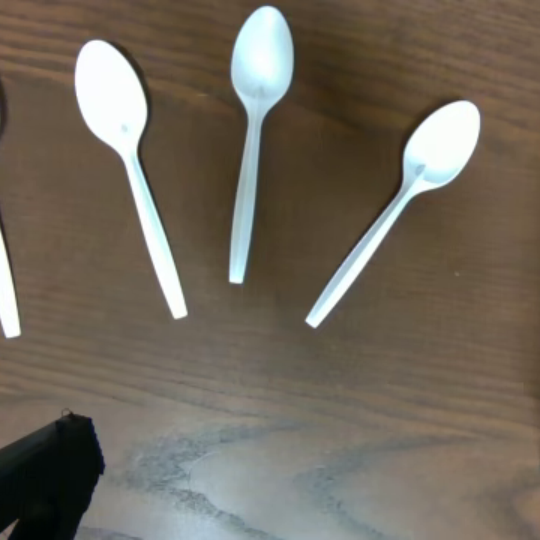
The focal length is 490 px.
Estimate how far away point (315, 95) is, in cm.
30.9
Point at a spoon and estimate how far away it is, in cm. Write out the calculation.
Position in the image: (441, 144)
Endpoints: (308, 323), (473, 104)
Apparent size = √((473 − 308)² + (323 − 104)²) = 274 px
True size ≈ 17.1 cm
Distance from the camera = focal length × true size / apparent size = 490 × 17.1 / 274 = 30.6 cm
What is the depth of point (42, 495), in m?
0.079
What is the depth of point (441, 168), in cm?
30.4
